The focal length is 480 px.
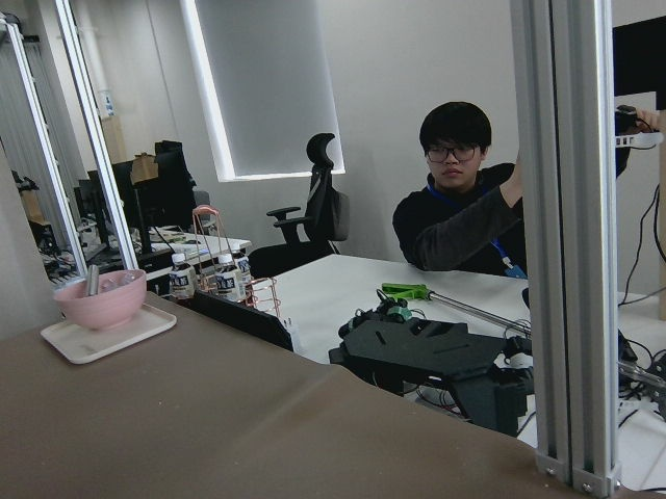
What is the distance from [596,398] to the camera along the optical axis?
0.41m

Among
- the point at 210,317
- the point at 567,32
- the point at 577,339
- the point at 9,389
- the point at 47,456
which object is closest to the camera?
the point at 567,32

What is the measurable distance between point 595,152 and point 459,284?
99.1cm

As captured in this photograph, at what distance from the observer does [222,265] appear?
1.16 meters

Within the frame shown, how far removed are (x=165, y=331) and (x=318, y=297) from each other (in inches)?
19.33

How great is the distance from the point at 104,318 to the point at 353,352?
634 mm

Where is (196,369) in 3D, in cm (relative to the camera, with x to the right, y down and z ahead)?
(-24.8, 22.1, 86.8)

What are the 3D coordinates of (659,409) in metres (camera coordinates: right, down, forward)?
(0.459, 0.228, 0.673)

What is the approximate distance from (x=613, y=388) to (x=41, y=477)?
68.1 centimetres

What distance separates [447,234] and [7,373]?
1027 mm

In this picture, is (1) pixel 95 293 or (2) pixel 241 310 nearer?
(2) pixel 241 310

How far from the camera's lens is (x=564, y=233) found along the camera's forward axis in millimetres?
398

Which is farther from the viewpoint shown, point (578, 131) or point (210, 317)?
point (210, 317)

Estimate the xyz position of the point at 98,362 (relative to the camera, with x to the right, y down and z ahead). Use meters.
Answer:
(-0.484, 0.236, 0.988)

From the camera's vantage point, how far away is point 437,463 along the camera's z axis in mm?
517

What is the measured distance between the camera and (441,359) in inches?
27.96

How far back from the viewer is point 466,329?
800 mm

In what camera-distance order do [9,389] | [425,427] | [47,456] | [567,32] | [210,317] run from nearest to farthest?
[567,32] < [425,427] < [47,456] < [9,389] < [210,317]

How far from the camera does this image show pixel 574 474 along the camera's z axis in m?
0.45

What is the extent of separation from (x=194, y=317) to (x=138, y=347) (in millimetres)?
162

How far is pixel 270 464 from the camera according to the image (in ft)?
1.86

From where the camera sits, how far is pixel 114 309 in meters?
1.10

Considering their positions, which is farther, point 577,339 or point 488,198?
point 488,198
